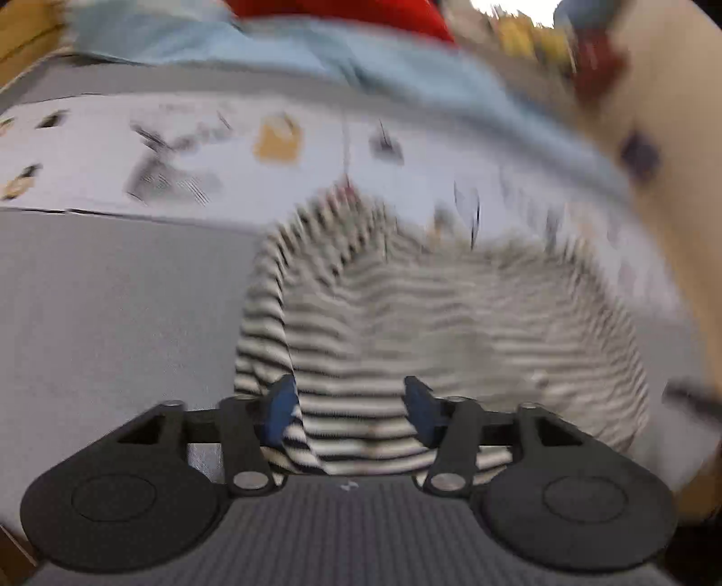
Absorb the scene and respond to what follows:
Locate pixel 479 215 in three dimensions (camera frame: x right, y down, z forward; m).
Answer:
(0.187, -0.128, 0.459)

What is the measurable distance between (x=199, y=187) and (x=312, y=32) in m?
0.524

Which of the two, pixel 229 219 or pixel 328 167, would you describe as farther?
pixel 328 167

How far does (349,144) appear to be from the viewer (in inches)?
18.48

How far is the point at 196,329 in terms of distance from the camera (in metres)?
0.260

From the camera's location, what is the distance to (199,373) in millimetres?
243

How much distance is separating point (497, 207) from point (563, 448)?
1.638ft

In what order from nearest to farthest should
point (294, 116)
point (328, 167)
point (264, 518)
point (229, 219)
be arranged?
point (264, 518), point (229, 219), point (328, 167), point (294, 116)

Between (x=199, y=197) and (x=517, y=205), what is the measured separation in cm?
49.0

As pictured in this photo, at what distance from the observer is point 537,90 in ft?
3.582

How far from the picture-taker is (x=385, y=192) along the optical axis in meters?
0.424

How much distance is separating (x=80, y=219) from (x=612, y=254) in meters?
0.902

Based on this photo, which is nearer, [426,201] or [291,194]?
[291,194]

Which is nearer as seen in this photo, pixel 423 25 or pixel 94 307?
pixel 94 307

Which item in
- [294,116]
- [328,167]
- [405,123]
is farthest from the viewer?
[405,123]

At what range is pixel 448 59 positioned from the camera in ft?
1.995

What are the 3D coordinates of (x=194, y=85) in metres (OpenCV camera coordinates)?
(-0.292, -0.401, 0.475)

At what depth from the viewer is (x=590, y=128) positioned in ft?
3.651

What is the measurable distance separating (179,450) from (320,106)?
1.932 feet

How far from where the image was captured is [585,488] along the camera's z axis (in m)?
0.048

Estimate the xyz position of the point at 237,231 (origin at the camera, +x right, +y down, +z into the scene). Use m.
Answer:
(-0.118, -0.073, 0.324)

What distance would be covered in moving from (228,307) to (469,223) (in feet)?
1.098

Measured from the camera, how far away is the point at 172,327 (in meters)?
0.254
